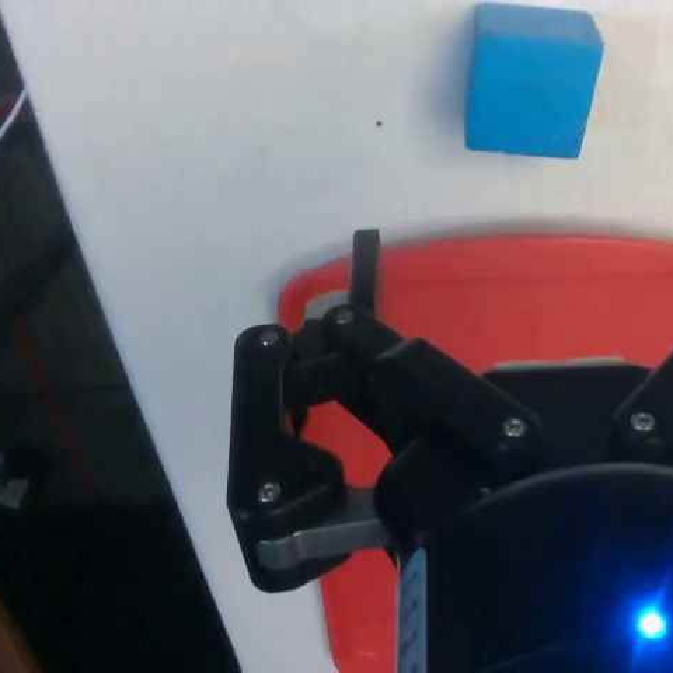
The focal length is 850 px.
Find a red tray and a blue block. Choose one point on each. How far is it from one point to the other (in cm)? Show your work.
Red tray: pixel (494, 300), depth ~ 46.5 cm
Blue block: pixel (537, 55), depth ~ 34.3 cm
Gap in the image plane ~ 9.1 cm
Depth gap = 46.5 - 34.3 = 12.2 cm
Straight-line distance = sqrt(gap in the image plane**2 + depth gap**2) = sqrt(9.1**2 + 12.2**2) = 15.2 cm
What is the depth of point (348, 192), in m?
0.44
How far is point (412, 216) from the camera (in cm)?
44.2
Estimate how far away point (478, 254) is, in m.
0.42
